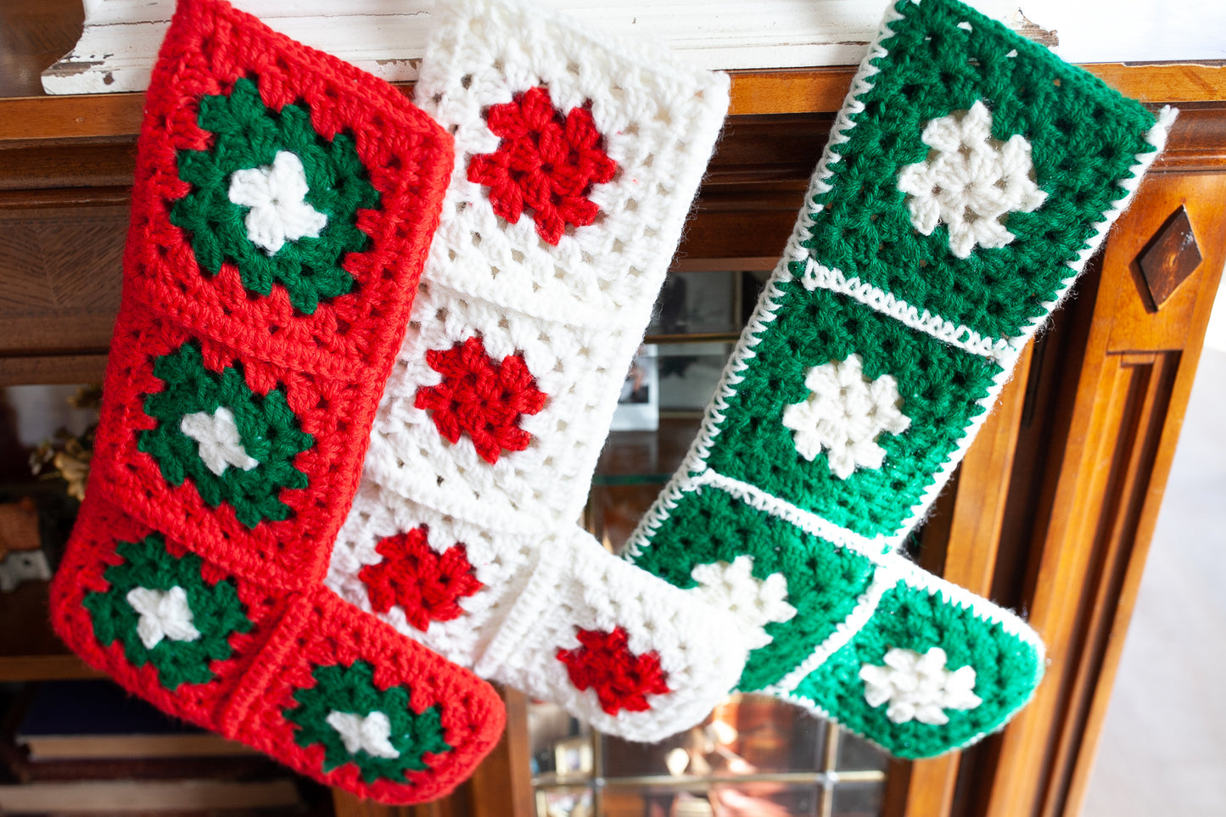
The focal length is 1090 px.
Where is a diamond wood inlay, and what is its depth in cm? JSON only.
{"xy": [1170, 258], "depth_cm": 60.6}
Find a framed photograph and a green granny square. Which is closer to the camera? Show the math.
Framed photograph: at (639, 394), depth ≈ 78.3 cm
Green granny square: at (845, 404), depth ≈ 62.2 cm
Comparison: 62.2 < 78.3
Closer: green granny square
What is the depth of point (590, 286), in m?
0.582
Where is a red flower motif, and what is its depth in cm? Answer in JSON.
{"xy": [543, 164], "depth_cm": 57.2}
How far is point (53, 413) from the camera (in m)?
0.968
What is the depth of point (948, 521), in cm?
70.5
